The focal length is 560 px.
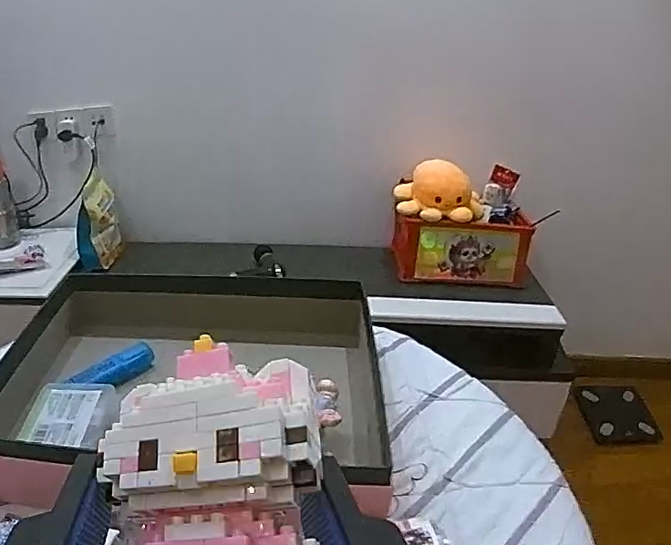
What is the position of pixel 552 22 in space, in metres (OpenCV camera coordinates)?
(0.596, -0.647, 1.290)

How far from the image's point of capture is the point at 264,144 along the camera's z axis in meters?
1.400

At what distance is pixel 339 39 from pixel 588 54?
67.2 cm

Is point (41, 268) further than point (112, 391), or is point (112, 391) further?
point (41, 268)

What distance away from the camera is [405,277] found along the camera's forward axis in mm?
1343

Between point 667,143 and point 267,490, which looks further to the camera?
point 667,143

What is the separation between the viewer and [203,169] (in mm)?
1417

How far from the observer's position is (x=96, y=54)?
4.152 feet

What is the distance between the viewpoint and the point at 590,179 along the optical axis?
1.469 metres

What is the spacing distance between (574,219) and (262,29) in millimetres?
981

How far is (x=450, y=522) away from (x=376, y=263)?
110.5 centimetres

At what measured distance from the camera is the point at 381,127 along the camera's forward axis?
1.398 m

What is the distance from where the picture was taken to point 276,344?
19.58 inches

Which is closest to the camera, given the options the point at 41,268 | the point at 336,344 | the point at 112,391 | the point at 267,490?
the point at 267,490

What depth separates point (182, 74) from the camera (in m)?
1.311

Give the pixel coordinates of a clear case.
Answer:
(68, 414)

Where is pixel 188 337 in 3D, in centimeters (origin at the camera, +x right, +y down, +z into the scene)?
(-13.3, 5.9, 49.6)

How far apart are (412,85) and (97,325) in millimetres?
1091

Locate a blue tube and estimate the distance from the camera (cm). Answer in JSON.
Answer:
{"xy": [114, 365], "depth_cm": 42.5}
